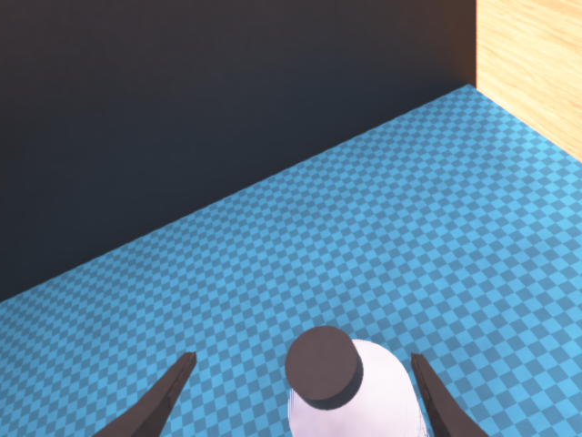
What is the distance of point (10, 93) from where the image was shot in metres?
0.38

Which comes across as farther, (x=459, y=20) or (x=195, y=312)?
(x=459, y=20)

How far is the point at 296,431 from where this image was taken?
0.19 metres

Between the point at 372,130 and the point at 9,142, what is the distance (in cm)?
38.8

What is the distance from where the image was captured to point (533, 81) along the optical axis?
145.4 cm

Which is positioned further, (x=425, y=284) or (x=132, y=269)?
(x=132, y=269)

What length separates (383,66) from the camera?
1.507 ft

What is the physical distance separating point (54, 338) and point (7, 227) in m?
0.13

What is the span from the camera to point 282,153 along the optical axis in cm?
50.0

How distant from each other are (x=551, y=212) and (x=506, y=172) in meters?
0.06

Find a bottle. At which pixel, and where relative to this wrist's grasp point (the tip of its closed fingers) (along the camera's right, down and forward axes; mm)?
(346, 390), offset (17, 12, -2)

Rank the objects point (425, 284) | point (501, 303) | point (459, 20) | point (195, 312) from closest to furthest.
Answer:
point (501, 303) < point (425, 284) < point (195, 312) < point (459, 20)

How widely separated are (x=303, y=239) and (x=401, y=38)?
0.816 feet

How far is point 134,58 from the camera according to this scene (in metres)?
0.39

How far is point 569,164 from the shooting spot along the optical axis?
37.6cm

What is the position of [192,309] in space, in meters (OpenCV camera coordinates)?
(-0.099, 0.092, 0.419)

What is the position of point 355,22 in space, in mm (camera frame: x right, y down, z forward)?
(68, -204, 419)

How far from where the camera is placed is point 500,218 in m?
0.36
